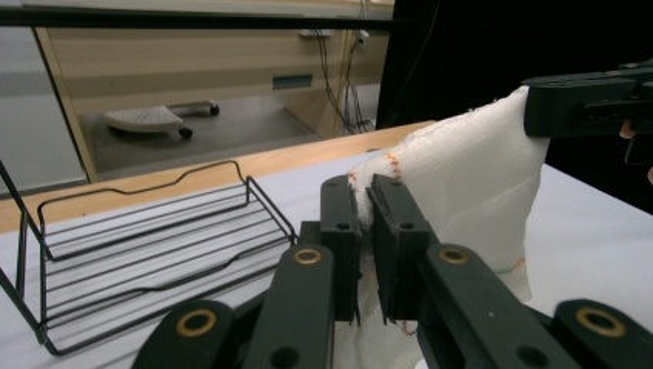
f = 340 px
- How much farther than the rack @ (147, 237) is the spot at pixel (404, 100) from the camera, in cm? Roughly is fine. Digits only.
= 119
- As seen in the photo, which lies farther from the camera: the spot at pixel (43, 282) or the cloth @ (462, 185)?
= spot at pixel (43, 282)
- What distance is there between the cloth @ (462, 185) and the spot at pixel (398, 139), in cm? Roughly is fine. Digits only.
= 54
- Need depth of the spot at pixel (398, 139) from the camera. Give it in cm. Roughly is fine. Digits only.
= 66
